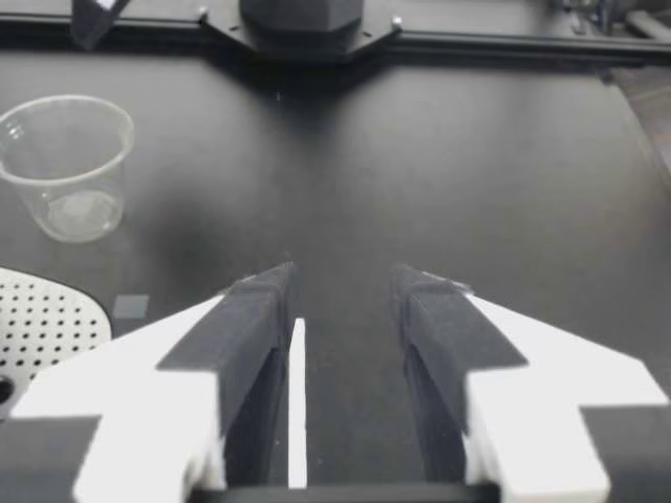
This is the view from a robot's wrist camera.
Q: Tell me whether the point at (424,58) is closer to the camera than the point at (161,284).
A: No
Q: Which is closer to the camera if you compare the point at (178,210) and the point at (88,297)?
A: The point at (88,297)
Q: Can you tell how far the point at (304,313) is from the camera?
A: Around 17.2 inches
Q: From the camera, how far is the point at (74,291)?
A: Around 15.8 inches
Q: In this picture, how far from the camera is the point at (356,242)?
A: Around 19.0 inches
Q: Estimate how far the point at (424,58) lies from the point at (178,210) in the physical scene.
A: Around 11.9 inches
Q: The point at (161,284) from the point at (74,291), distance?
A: Around 2.3 inches
